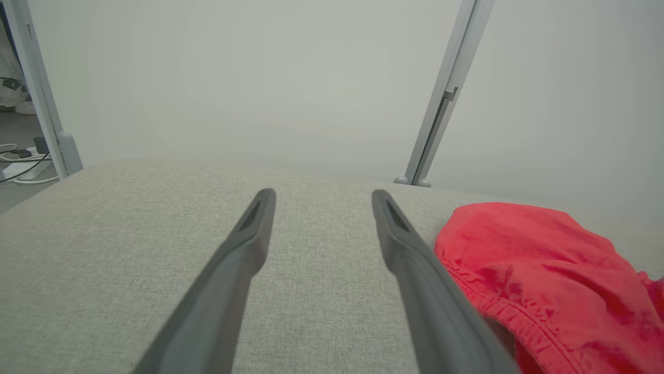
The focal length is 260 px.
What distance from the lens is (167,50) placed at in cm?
59.2

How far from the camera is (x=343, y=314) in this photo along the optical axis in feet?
0.655

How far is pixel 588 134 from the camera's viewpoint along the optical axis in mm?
676

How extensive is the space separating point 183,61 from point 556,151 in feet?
3.351

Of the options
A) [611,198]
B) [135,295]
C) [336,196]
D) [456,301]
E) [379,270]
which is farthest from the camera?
[611,198]

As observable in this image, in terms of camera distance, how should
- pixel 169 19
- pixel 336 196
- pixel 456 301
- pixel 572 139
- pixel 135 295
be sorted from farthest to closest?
1. pixel 572 139
2. pixel 169 19
3. pixel 336 196
4. pixel 135 295
5. pixel 456 301

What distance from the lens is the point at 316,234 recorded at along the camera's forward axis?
0.279 m

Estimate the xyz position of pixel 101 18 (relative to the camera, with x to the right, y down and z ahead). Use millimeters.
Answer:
(-539, -369, 559)

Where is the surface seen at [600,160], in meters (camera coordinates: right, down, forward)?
(0.782, -0.049, 0.710)

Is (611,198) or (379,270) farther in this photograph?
(611,198)

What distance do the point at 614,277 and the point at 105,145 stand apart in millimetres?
1047

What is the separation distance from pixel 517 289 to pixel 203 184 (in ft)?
1.180

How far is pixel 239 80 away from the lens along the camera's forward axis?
2.046 feet

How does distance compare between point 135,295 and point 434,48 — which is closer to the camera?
point 135,295

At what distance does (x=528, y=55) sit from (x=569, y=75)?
0.127 m

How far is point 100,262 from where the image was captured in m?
0.212

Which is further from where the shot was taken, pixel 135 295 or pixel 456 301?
pixel 135 295

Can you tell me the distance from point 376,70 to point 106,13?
64.3cm

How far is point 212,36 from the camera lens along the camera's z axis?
1.899 feet

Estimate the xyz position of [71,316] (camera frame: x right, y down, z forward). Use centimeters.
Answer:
(-18.8, 10.0, 17.0)

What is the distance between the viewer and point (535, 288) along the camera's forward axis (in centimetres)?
16.4

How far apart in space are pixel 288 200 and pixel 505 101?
0.627 meters

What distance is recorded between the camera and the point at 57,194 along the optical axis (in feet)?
0.970
